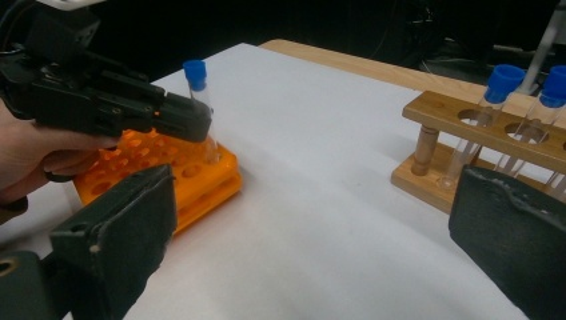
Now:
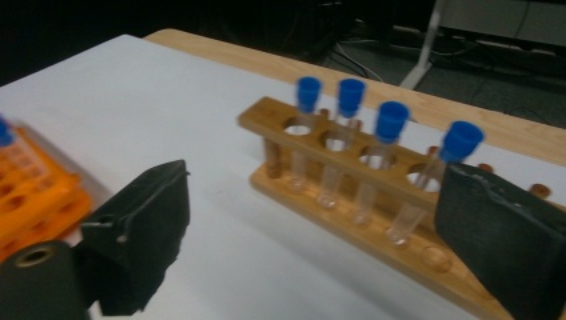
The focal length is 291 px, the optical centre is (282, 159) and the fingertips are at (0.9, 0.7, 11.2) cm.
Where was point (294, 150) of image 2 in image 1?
[470, 142]
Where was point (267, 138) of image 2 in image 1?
[433, 129]
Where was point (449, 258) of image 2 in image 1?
out of view
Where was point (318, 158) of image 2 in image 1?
[509, 149]
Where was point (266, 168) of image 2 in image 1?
[410, 165]
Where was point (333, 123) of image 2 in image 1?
[517, 117]
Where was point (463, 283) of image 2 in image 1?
out of view
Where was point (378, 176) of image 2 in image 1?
out of view
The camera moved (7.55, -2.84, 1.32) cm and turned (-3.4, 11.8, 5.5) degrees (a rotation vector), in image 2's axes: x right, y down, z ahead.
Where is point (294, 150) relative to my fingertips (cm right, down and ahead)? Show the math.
Same point in image 1: (470, 142)
Lens distortion: small
Without the rotation = (470, 142) rotated by (3.4, -11.8, -5.5) degrees = (392, 114)
Disparity in x = 392 - 294 = 98 px
Pixels from centre = 392 - 282 = 110 px
Depth = (focal length * move right - pixels from centre * move ahead) / disparity = (291 * 7.55 - 110 * 1.32) / 98 = (2197.05 - 145.2) / 98 = 2051.85 / 98 = 20.9 cm
Right of the camera = (x - centre x) * depth / focal length = (294 - 282) * 20.9 / 291 = 0.9 cm
Down from the camera = (y - centre y) * depth / focal length = (150 - 159) * 20.9 / 291 = -0.6 cm
From the fingertips = (right, down, depth) - fingertips = (0.9, -0.6, 20.9) - (0.9, 0.7, 11.2) = (0.0, -1.3, 9.7) cm
Between the fingers? no
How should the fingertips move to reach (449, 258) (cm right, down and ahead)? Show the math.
Same point in image 1: out of view, so can't triangulate
Depth: about 20.6 cm
Right of the camera = (x - centre x) * depth / focal length = (449 - 282) * 20.6 / 291 = 11.8 cm
Down from the camera = (y - centre y) * depth / focal length = (258 - 159) * 20.6 / 291 = 7.0 cm
From the fingertips = (right, down, depth) - fingertips = (11.8, 7.0, 20.6) - (0.9, 0.7, 11.2) = (10.9, 6.3, 9.4) cm
Between the fingers? no
